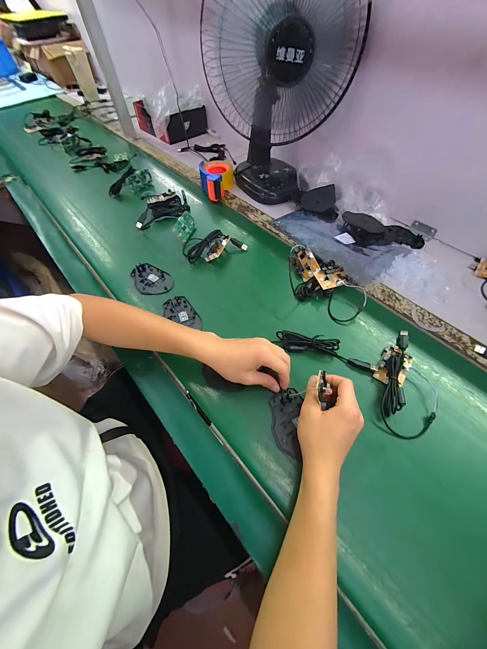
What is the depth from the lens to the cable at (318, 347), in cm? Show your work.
Edges: (274, 343), (375, 368)
Real size across the line of sight: about 18.3 cm
Apparent size = sqrt((375 - 274)^2 + (368 - 343)^2) = 104 px
Focal length: about 250 px
Distance = focal length * real size / apparent size = 250 * 18.3 / 104 = 44.0 cm
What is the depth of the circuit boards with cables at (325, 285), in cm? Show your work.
Edges: (288, 263), (364, 307)
Real size across the line of sight: about 18.6 cm
Apparent size = sqrt((364 - 288)^2 + (307 - 263)^2) = 88 px
Distance = focal length * real size / apparent size = 250 * 18.6 / 88 = 52.8 cm
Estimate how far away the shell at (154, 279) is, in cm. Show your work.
Edges: (131, 277), (172, 277)
Real size across the line of sight: about 9.1 cm
Apparent size = 172 - 131 = 41 px
Distance = focal length * real size / apparent size = 250 * 9.1 / 41 = 55.5 cm
